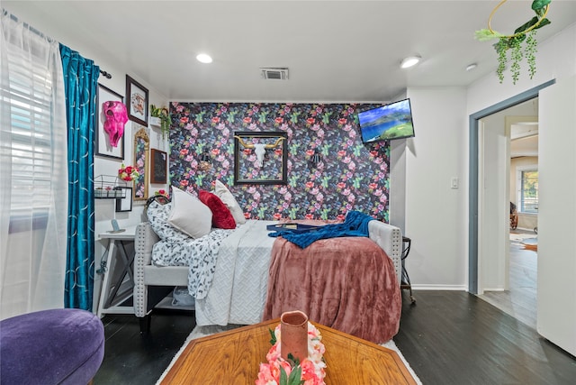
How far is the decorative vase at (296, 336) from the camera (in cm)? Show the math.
Endpoints: (300, 311), (299, 361)
Physical size ≈ 16.5 cm
Apparent size = sqrt((300 - 299)^2 + (361 - 311)^2) = 50 px
Focal length ≈ 230 px
Distance from the camera = focal length * physical size / apparent size = 230 * 16.5 / 50 = 75.9 cm
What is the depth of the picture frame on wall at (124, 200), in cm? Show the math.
Endpoints: (124, 186), (123, 212)
Physical size ≈ 26.4 cm
Apparent size = sqrt((124 - 123)^2 + (212 - 186)^2) = 26 px
Distance from the camera = focal length * physical size / apparent size = 230 * 26.4 / 26 = 233.5 cm
